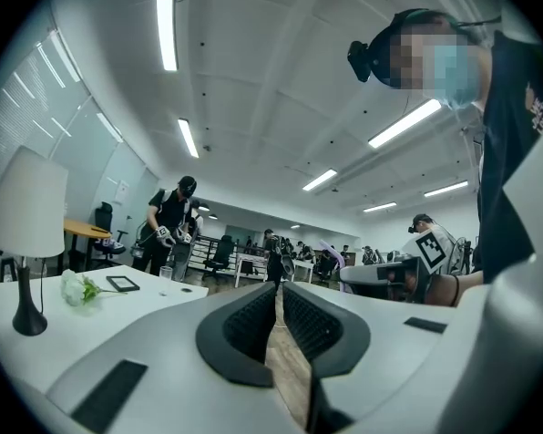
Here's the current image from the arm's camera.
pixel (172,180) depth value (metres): 3.72
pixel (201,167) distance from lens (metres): 4.14
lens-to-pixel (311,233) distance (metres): 5.86
